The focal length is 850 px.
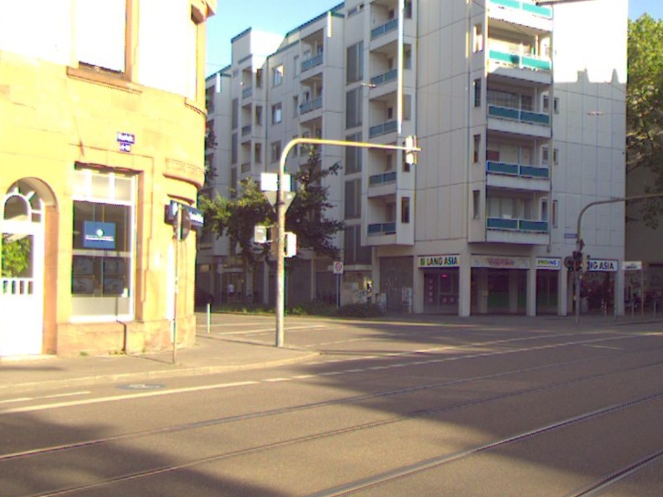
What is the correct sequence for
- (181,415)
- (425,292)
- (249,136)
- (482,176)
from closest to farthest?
1. (181,415)
2. (482,176)
3. (425,292)
4. (249,136)

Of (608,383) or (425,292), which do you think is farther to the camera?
(425,292)

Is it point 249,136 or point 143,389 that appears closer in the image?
point 143,389

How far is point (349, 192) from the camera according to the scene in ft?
177

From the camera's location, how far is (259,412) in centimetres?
941

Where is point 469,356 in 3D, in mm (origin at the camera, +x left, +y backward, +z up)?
(-2748, -16668, -2041)

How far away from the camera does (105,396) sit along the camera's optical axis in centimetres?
1062

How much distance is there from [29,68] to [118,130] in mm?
2061

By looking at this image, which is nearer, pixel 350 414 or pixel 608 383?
pixel 350 414

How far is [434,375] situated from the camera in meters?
13.1

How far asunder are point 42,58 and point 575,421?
11.4 m

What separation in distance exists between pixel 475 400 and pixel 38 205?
938 centimetres

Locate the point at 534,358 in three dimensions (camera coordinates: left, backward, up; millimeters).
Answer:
(-3891, -16040, -2025)

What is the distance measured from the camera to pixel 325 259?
5399 centimetres

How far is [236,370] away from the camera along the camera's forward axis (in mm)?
13888

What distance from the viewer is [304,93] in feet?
200

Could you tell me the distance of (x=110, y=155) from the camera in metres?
16.7

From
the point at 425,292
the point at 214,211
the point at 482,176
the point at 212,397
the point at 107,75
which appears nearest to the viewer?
the point at 212,397

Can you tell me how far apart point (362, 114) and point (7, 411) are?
42.5 metres

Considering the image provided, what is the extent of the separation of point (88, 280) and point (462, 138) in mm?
28192

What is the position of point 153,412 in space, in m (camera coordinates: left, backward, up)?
(1.91, -9.35, -1.72)

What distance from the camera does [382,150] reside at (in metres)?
51.0

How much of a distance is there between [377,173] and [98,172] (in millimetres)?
32639
